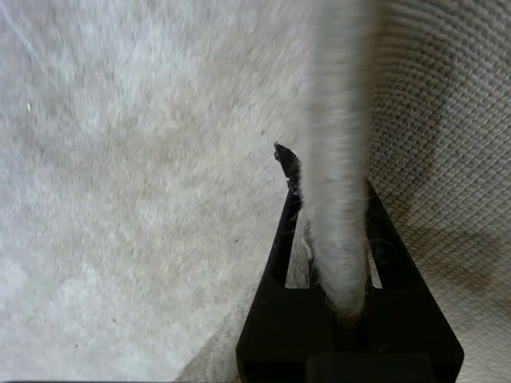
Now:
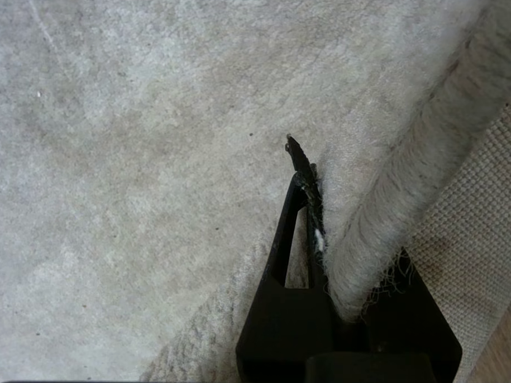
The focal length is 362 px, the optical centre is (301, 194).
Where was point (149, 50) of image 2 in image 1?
[134, 43]
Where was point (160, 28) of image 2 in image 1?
[142, 15]
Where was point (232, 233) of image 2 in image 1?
[254, 244]
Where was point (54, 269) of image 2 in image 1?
[80, 285]
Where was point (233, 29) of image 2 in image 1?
[225, 7]
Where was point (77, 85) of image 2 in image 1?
[66, 93]
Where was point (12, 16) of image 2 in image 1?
out of view
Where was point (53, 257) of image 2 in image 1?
[76, 274]
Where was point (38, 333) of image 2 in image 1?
[76, 344]
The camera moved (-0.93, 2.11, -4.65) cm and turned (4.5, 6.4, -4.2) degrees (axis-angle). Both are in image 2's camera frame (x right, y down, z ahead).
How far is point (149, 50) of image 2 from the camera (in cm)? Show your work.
In image 1: (134, 43)
Lens distortion: small
Without the rotation = (134, 43) rotated by (-4.5, -6.4, 4.2) degrees = (100, 54)
Parallax in x = 100 - 149 = -49 px
Pixels from centre = 100 - 301 = -201 px
Depth = (focal length * move right - pixels from centre * move ahead) / parallax = (362 * (-0.93) - (-201) * (-4.65)) / (-49) = (-336.66 - 934.65) / (-49) = -1271.31 / (-49) = 25.9 cm
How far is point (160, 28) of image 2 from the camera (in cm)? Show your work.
In image 1: (142, 15)
Lens distortion: small
Without the rotation = (142, 15) rotated by (-4.5, -6.4, 4.2) degrees = (111, 28)
Parallax in x = 111 - 160 = -49 px
Pixels from centre = 111 - 301 = -190 px
Depth = (focal length * move right - pixels from centre * move ahead) / parallax = (362 * (-0.93) - (-190) * (-4.65)) / (-49) = (-336.66 - 883.5) / (-49) = -1220.16 / (-49) = 24.9 cm
